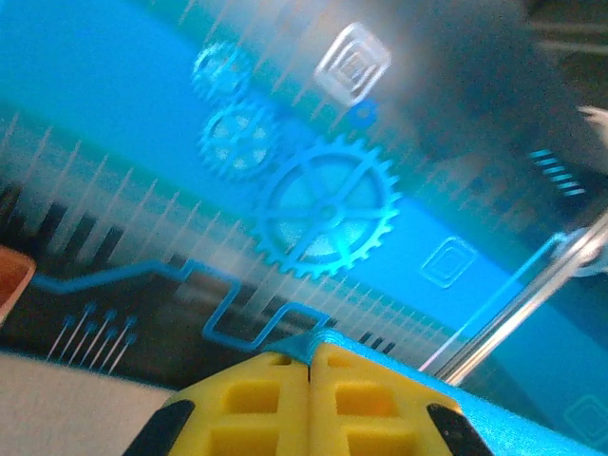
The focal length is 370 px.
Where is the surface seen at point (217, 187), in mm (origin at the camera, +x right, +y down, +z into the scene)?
(-141, -65, 600)

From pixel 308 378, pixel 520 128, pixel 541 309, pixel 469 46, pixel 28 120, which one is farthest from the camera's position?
pixel 541 309

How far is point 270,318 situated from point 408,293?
1.033 feet

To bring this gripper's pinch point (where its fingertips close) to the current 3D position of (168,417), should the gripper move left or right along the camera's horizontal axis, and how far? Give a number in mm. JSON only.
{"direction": "left", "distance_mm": 23}

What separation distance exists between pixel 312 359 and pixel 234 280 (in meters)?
0.637

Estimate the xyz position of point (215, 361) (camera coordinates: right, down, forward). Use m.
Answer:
(-0.188, 0.284, 0.782)

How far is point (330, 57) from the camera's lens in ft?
1.789

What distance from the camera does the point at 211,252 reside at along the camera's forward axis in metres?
0.655

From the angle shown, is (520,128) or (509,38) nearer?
(509,38)

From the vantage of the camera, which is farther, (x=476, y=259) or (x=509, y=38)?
(x=476, y=259)

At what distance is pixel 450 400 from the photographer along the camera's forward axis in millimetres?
63

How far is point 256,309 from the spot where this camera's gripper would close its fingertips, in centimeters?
67.2

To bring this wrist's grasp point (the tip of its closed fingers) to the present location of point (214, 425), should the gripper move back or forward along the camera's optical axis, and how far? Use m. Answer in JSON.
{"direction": "back", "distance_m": 0.035}

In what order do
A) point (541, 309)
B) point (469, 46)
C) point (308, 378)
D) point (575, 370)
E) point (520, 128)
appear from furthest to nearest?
point (541, 309)
point (575, 370)
point (520, 128)
point (469, 46)
point (308, 378)

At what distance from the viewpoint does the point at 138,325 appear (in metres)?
0.687

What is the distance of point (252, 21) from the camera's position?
0.496 m

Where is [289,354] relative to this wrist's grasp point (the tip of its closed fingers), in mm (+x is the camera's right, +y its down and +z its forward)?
(-4, -6, -12)

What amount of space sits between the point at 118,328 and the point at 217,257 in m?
0.230

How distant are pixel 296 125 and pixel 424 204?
1.008 ft

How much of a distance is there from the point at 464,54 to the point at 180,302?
65.2 cm

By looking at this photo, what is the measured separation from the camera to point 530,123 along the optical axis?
690 mm

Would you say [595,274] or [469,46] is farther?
[595,274]

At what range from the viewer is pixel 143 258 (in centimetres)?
62.6

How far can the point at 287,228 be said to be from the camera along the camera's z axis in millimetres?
673

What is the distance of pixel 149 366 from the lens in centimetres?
74.1

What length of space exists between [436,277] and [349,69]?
50.4 cm

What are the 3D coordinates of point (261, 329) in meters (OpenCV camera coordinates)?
(-0.088, 0.213, 0.774)
